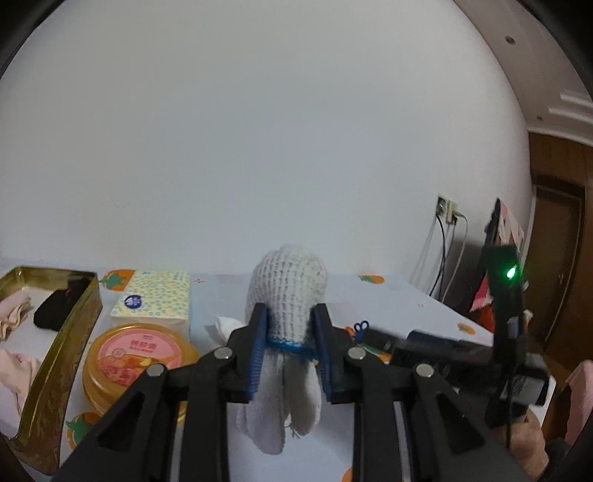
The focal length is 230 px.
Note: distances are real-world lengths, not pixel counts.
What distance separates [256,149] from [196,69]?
220 mm

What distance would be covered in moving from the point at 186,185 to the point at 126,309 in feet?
0.888

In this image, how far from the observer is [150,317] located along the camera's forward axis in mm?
194

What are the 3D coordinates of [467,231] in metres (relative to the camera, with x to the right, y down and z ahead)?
(0.812, -0.106, 0.799)

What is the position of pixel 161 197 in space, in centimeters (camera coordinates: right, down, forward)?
(-24.4, -10.8, 37.2)

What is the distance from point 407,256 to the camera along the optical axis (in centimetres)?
68.0

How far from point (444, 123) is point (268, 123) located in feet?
2.144

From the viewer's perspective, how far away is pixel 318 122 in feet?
1.412

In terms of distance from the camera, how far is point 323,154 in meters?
0.461

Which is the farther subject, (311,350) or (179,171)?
(179,171)

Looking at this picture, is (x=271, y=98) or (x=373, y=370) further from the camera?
(x=271, y=98)

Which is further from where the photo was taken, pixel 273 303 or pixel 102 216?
pixel 102 216

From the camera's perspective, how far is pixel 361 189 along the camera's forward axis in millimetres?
529

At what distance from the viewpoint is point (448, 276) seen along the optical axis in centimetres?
82.5

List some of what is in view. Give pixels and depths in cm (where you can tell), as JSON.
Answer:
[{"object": "gold tin", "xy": [63, 341]}, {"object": "tissue pack", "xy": [154, 300], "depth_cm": 21.9}, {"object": "round orange-lidded tub", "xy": [130, 356], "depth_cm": 13.4}, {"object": "white knit glove", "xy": [287, 289], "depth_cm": 11.8}]

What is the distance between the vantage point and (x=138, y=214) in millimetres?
363

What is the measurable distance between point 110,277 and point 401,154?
758 mm

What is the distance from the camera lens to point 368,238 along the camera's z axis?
1.933 ft
